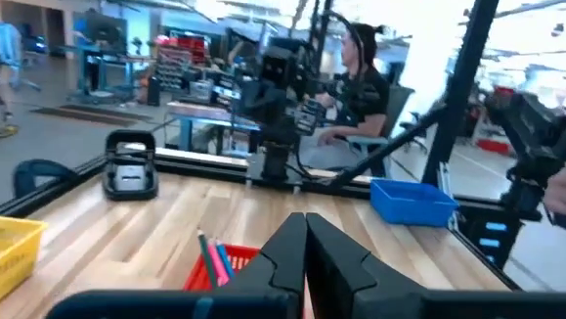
the depth at the blue bin?
A: 1.256 m
B: 0.290 m
C: 0.604 m
C

how wide would u say the blue bin is
A: 0.329 m
B: 0.115 m
C: 0.163 m
D: 0.232 m
C

If I drew a straight line from the green pencil seen at (210, 268) to the blue bin seen at (410, 204), how long would it be?
A: 0.425 m
B: 0.708 m
A

Camera distance of the green pencil?
A: 0.326 m
B: 0.151 m
C: 0.706 m
D: 0.070 m
A

